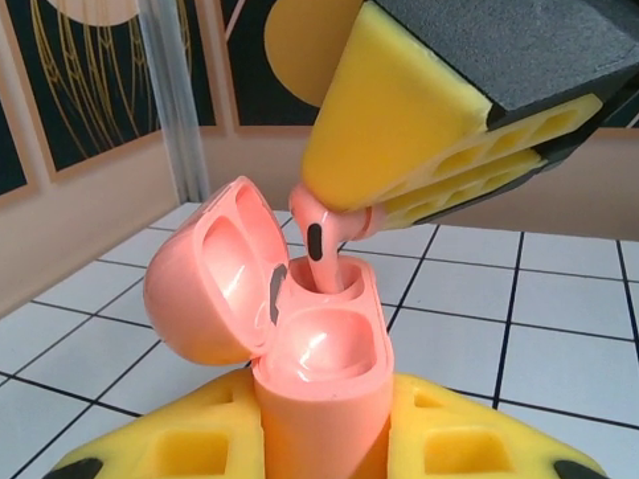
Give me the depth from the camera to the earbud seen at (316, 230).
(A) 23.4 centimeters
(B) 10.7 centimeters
(B)
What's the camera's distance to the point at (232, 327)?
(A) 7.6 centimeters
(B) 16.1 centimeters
(A)
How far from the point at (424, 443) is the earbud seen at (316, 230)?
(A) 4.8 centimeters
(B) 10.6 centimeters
(A)
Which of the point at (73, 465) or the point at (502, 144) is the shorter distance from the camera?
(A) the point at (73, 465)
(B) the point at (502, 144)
(A)
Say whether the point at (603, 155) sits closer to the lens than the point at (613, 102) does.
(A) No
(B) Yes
(A)
